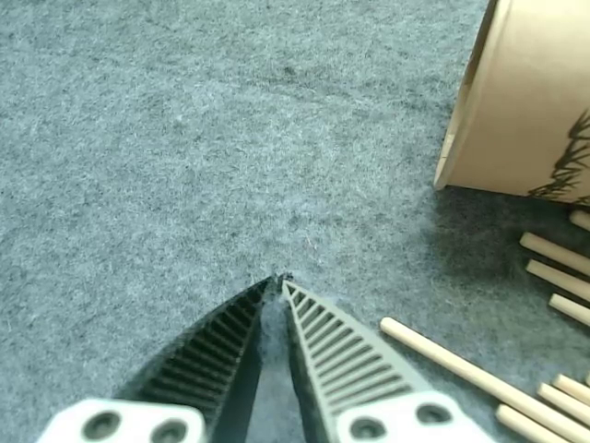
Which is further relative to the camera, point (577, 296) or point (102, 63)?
point (102, 63)

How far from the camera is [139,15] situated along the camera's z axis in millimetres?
244

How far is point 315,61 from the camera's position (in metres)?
0.201

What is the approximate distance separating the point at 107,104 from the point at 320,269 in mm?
148

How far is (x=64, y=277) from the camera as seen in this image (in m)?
0.188

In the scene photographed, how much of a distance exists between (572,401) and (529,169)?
73mm

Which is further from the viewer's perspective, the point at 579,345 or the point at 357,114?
the point at 357,114

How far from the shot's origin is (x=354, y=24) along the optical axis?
0.671 ft

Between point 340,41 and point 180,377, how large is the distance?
0.171m

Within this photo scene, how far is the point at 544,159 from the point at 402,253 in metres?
0.060

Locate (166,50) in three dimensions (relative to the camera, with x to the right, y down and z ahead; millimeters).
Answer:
(-70, -93, 228)

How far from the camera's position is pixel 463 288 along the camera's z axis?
0.489ft

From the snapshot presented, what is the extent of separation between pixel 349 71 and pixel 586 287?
0.423ft

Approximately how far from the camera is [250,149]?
0.626 ft

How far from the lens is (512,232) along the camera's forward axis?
153mm

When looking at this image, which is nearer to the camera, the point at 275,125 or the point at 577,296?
the point at 577,296

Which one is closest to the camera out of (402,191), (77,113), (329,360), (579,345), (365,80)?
(329,360)

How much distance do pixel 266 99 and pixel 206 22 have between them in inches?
2.70

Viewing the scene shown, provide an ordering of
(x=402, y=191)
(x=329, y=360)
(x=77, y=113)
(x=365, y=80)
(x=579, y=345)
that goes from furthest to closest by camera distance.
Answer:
1. (x=77, y=113)
2. (x=365, y=80)
3. (x=402, y=191)
4. (x=579, y=345)
5. (x=329, y=360)

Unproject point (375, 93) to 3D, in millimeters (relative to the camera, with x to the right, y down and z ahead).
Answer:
(36, -58, 188)

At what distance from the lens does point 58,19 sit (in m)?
0.259

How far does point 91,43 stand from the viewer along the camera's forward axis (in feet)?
0.799

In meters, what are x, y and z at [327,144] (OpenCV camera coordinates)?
(0.014, -0.034, 0.183)
